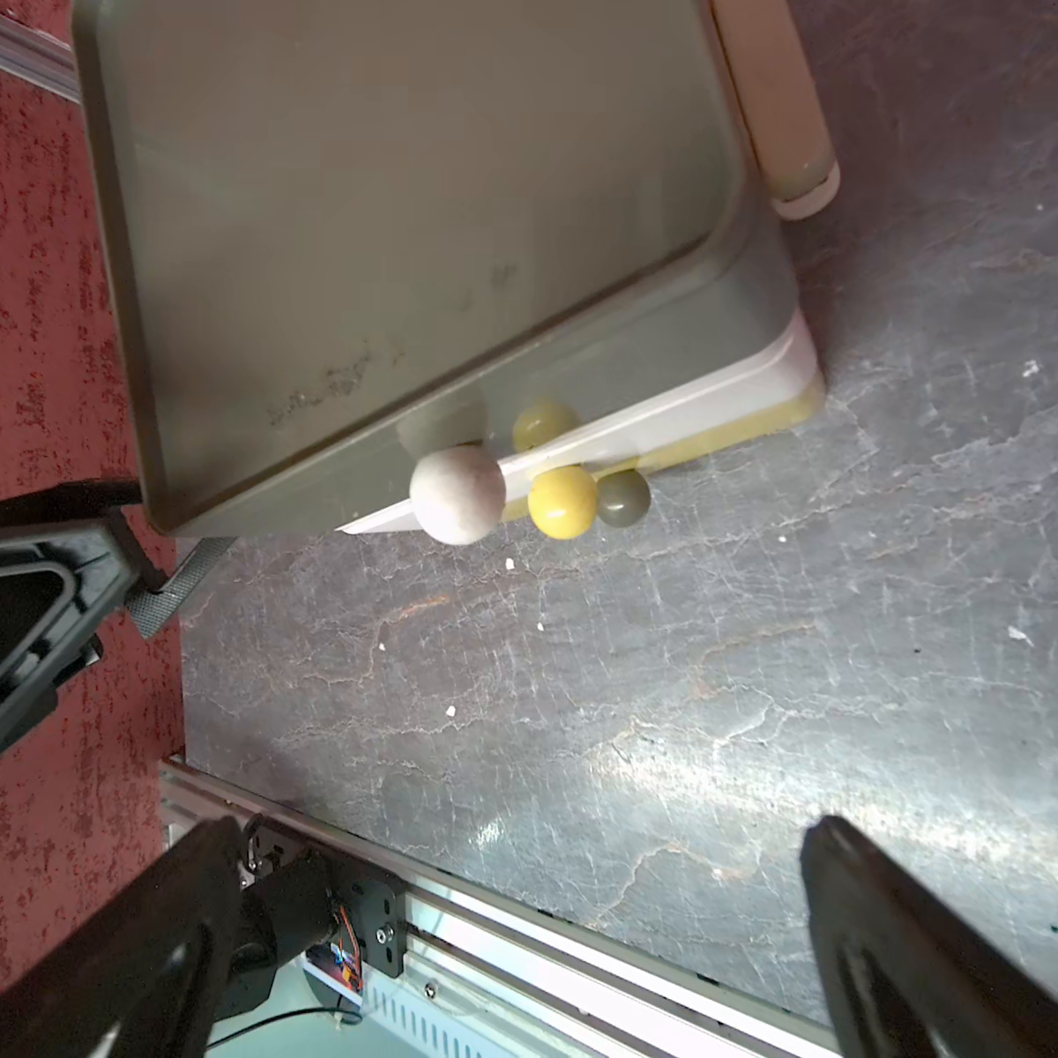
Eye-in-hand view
the white knob near <459, 479> width (cm): 2.7
